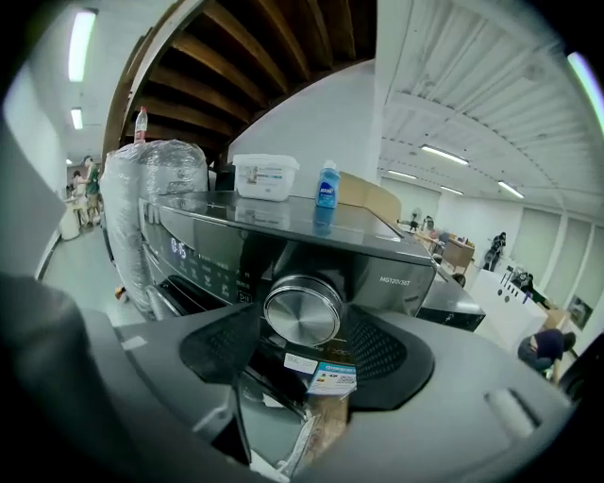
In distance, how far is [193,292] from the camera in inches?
6.52

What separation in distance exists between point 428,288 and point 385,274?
4.5cm

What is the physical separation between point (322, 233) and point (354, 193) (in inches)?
33.66

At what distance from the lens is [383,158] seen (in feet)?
14.017

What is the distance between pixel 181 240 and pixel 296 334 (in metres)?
0.175

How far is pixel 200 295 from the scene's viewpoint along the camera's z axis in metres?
0.161

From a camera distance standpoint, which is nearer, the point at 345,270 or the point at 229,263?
the point at 345,270

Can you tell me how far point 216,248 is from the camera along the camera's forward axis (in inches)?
5.19

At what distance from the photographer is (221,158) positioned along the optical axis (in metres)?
1.704

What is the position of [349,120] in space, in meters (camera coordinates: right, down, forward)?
(0.502, -1.247, 1.224)

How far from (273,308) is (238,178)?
340mm

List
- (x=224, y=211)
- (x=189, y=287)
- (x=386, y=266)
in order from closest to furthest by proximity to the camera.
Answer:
(x=386, y=266), (x=224, y=211), (x=189, y=287)

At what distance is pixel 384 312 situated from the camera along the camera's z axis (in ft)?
0.220

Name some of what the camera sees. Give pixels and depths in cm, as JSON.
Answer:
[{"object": "tub", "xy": [264, 175], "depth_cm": 31.4}, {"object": "bottle", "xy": [327, 198], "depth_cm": 33.5}, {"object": "dial", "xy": [303, 310], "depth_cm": 9.9}, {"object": "washing machine", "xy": [397, 264], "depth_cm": 9.3}]

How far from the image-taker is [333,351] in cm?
12.2

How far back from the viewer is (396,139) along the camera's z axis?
2.757 m

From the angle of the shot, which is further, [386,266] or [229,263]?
[229,263]

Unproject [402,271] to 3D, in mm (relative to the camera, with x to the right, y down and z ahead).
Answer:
(75, 26, 93)
